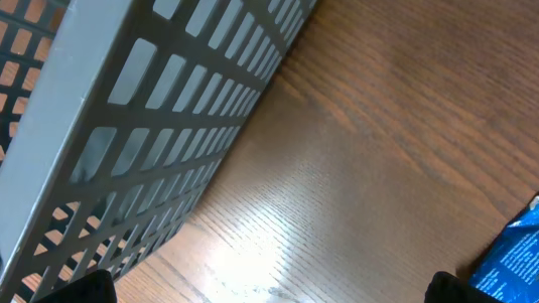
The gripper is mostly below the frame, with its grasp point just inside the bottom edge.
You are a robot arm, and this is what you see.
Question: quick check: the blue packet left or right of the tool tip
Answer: Right

